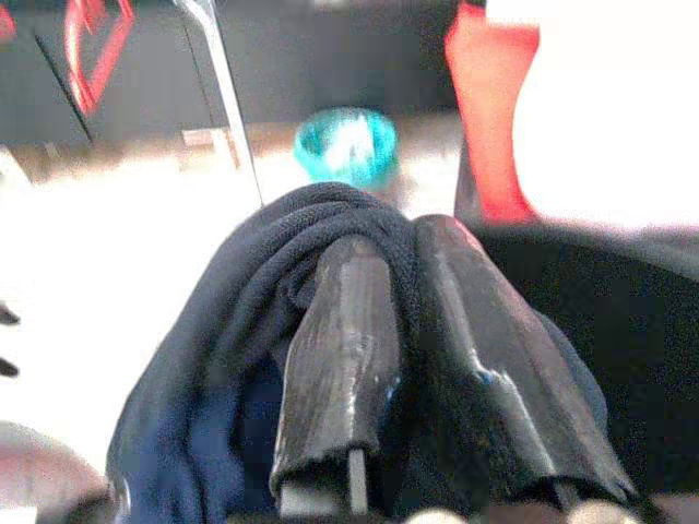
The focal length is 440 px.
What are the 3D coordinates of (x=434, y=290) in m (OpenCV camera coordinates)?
(0.013, 0.005, 0.067)

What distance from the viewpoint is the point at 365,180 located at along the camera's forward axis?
1.063 metres

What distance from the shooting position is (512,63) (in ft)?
2.197

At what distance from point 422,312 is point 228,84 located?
67.1 cm

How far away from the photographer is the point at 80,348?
3.292ft

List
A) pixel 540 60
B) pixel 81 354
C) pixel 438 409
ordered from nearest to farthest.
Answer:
1. pixel 438 409
2. pixel 540 60
3. pixel 81 354

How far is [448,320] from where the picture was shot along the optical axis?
6.1cm

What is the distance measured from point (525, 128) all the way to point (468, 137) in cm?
15.3

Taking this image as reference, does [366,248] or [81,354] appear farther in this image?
[81,354]

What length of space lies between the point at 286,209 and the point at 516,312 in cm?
6.0

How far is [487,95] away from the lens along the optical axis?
68.7 cm

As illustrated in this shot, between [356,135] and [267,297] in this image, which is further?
[356,135]

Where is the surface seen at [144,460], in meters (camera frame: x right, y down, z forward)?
(-0.055, 0.054, 0.117)

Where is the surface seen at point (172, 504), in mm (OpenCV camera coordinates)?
(-46, 65, 115)

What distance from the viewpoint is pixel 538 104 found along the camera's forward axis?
0.555 metres

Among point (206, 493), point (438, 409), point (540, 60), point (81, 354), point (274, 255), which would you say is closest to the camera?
point (438, 409)

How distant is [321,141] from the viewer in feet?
3.930

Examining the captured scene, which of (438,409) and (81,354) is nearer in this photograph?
(438,409)

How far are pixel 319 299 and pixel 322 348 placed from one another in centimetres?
1.1

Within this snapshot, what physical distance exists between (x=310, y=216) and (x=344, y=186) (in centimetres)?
1.4

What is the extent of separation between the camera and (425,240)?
0.081 m

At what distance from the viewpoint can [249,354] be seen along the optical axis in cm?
11.1
